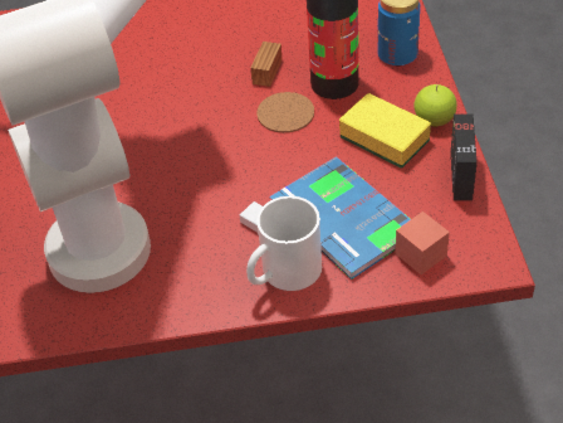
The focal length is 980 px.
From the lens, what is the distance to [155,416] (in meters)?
1.894

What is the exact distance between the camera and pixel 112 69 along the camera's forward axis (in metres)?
0.970

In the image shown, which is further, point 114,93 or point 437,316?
point 437,316

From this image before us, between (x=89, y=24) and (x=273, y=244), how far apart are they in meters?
0.386

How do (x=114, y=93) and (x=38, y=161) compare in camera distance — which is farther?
(x=114, y=93)

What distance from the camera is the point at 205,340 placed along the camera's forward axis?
124.7 cm

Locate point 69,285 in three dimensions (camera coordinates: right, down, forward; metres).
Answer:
(-0.278, 0.097, 1.285)

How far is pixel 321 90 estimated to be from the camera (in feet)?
4.952

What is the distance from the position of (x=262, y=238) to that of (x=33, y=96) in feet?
1.244

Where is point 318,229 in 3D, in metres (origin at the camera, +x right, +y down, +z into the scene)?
(0.046, 0.023, 1.223)

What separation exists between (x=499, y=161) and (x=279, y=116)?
950 millimetres

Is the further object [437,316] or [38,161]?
[437,316]

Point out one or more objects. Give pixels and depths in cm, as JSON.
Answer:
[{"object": "cube", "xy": [421, 242], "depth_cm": 124.9}, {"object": "box", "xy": [463, 156], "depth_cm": 130.6}, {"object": "book", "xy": [348, 215], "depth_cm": 133.3}, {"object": "jar", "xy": [399, 24], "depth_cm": 148.9}]

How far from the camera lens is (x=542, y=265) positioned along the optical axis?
2.078 metres

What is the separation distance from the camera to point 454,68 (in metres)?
2.520

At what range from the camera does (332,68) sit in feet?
4.818

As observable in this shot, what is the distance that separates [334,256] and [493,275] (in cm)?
20.7

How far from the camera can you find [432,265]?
4.204ft
